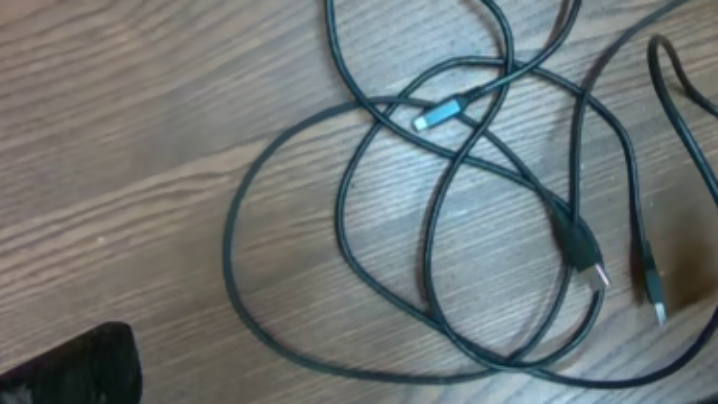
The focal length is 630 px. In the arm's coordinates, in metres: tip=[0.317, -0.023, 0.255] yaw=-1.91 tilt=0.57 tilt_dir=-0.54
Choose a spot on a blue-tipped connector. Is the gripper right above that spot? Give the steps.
Blue-tipped connector: at (441, 110)
Going straight down, the gripper lands at: (390, 246)
Offset right in the image ≈ 0.027 m
Offset up in the image ≈ 0.076 m
Image right, in the arm's axes = (cos(yaw), sin(yaw)) = (cos(-1.91), sin(-1.91)) = (-0.333, -0.943)
Image up, in the arm's axes = (-sin(yaw), cos(yaw)) = (0.943, -0.333)
Move = offset right × image right + offset up × image up = 0.027 × (-0.333, -0.943) + 0.076 × (0.943, -0.333) = (0.063, -0.051) m
Target = tip + move = (0.317, -0.023) + (0.063, -0.051) = (0.380, -0.074) m
Distance to move = √(0.063² + (-0.051)²) = 0.081 m
Lined up (within 0.02 m)? 0.081 ≥ 0.02, so no
